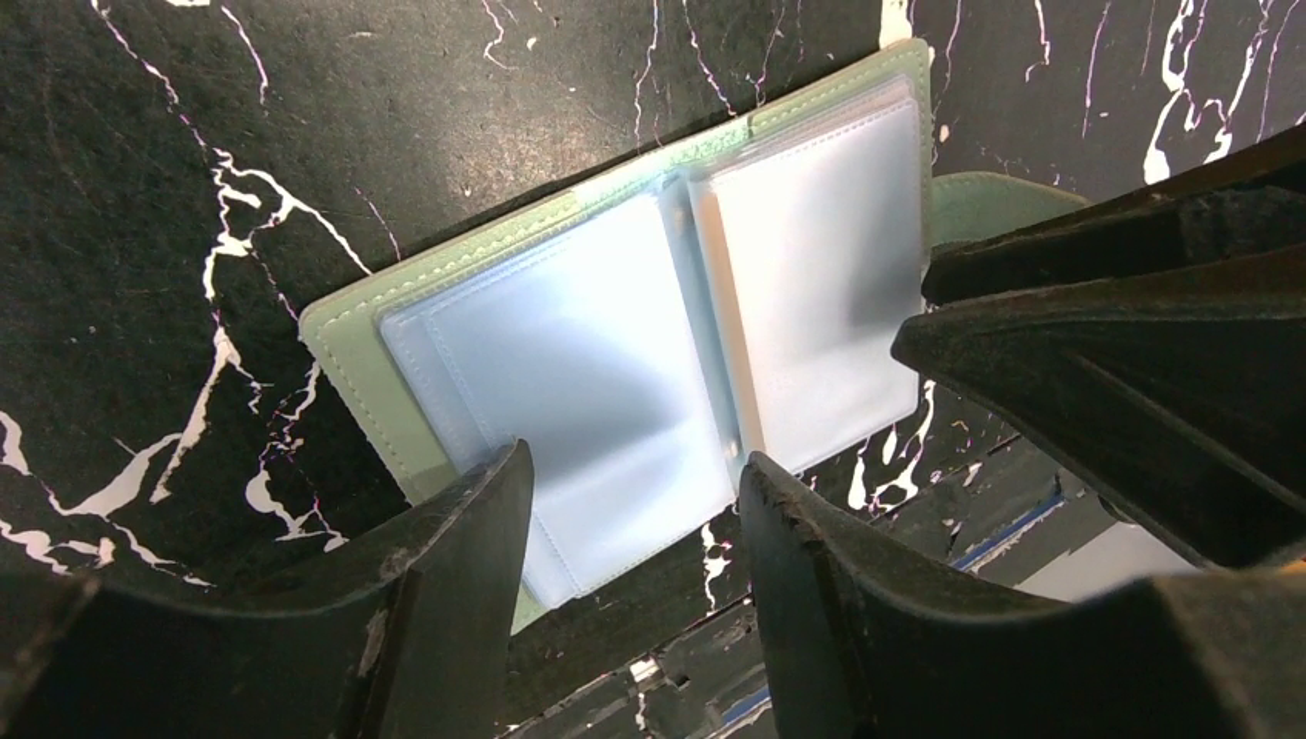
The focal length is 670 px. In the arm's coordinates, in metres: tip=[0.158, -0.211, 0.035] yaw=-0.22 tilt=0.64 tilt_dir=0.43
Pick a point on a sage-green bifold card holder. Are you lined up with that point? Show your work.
Sage-green bifold card holder: at (650, 327)
Where the gripper would land if lowered vertically: (600, 424)
Offset right in the picture ≈ 0.013 m
Offset up in the picture ≈ 0.022 m
Picture right, in the arm's axes = (cos(yaw), sin(yaw)) = (cos(-0.22), sin(-0.22)) = (0.976, -0.218)
Picture up, in the arm's axes = (-sin(yaw), cos(yaw)) = (0.218, 0.976)
Move = offset right × picture right + offset up × picture up = 0.013 × (0.976, -0.218) + 0.022 × (0.218, 0.976) = (0.017, 0.019) m
New position = tip + move = (0.158, -0.211) + (0.017, 0.019) = (0.175, -0.192) m
Distance to move = √(0.017² + 0.019²) = 0.025 m
Lined up (within 0.02 m)? 0.025 ≥ 0.02, so no
